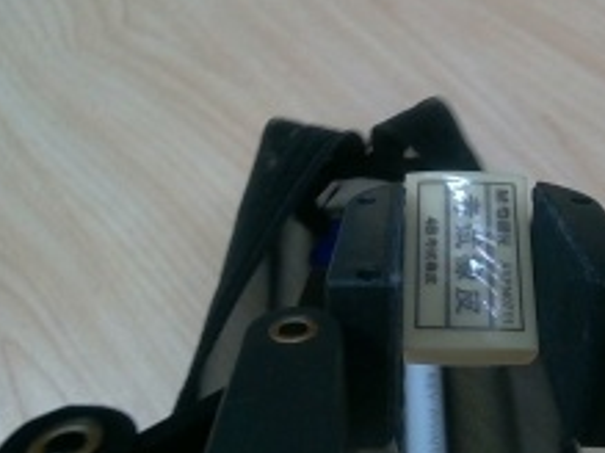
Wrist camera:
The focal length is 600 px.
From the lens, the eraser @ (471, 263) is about 0.093 m away.
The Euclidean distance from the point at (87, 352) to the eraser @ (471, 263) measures 0.181 m.
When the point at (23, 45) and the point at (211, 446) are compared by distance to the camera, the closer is the point at (211, 446).
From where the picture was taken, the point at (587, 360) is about 0.071 m away.
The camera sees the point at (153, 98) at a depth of 0.297 m.
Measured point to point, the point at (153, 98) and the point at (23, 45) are 0.083 m apart.
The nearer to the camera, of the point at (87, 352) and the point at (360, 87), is the point at (87, 352).
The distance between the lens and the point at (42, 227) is 0.268 m.
